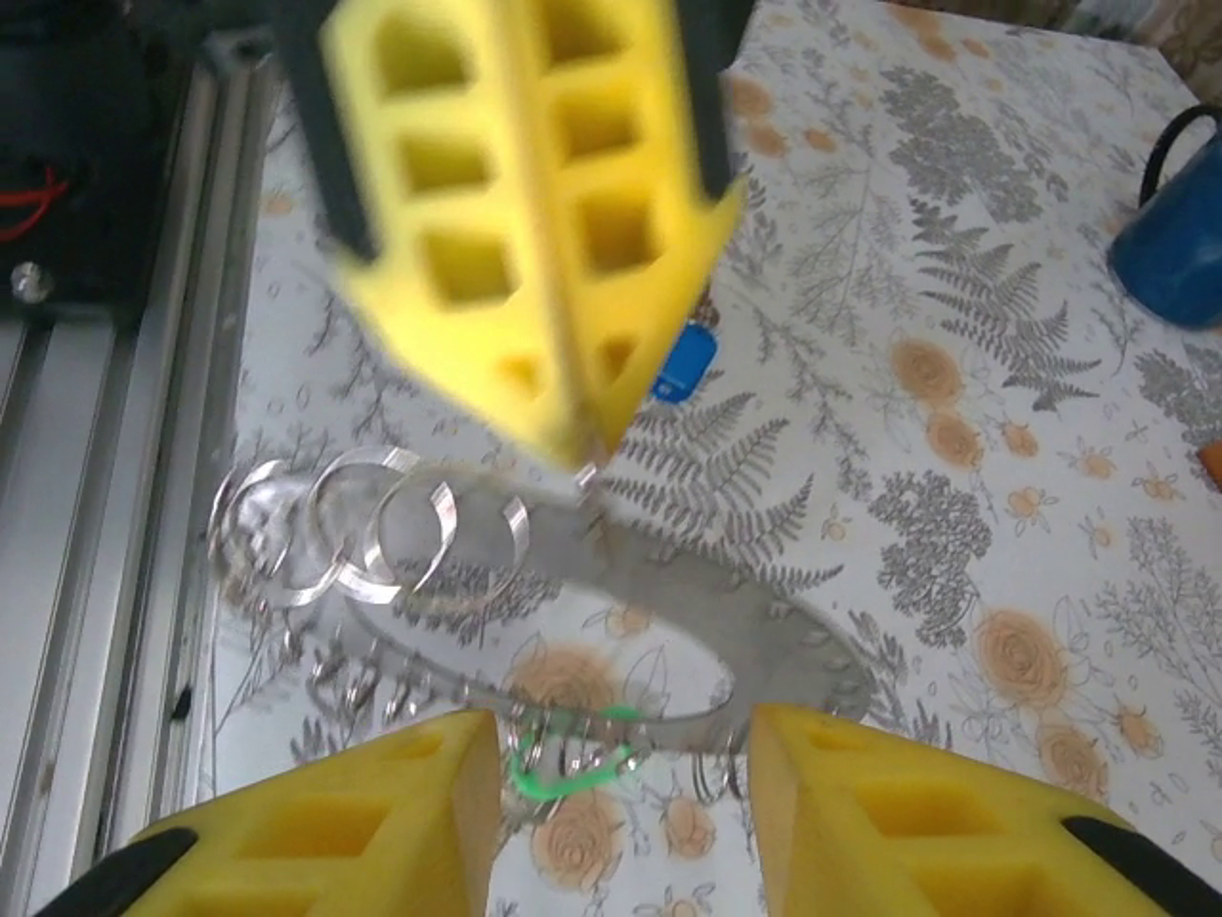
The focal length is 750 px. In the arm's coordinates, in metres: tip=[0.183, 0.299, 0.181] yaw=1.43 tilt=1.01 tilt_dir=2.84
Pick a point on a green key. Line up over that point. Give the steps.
Green key: pixel (573, 768)
Spot straight below the gripper: (492, 846)
Error right in the picture: about 0.026 m
Error up in the picture: about 0.023 m
Picture right, in the arm's axes = (cos(yaw), sin(yaw)) = (cos(1.43), sin(1.43)) = (0.140, 0.990)
Picture up, in the arm's axes = (-sin(yaw), cos(yaw)) = (-0.990, 0.140)
Move = error right * picture right + error up * picture up = 0.026 * (0.140, 0.990) + 0.023 * (-0.990, 0.140) = (-0.019, 0.029) m
New position = tip + move = (0.183, 0.299) + (-0.019, 0.029) = (0.164, 0.328) m
Length of the move = sqrt((-0.019)^2 + 0.029^2) = 0.035 m
Lined up already (within 0.02 m)? 0.035 >= 0.02, so no
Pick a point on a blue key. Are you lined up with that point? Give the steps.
Blue key: pixel (684, 363)
Spot straight below the gripper: (492, 846)
Error right in the picture: about 0.073 m
Error up in the picture: about 0.195 m
Picture right, in the arm's axes = (cos(yaw), sin(yaw)) = (cos(1.43), sin(1.43)) = (0.140, 0.990)
Picture up, in the arm's axes = (-sin(yaw), cos(yaw)) = (-0.990, 0.140)
Move = error right * picture right + error up * picture up = 0.073 * (0.140, 0.990) + 0.195 * (-0.990, 0.140) = (-0.183, 0.100) m
New position = tip + move = (0.183, 0.299) + (-0.183, 0.100) = (0.000, 0.399) m
Length of the move = sqrt((-0.183)^2 + 0.100^2) = 0.209 m
Lined up (within 0.02 m)? 0.209 >= 0.02, so no
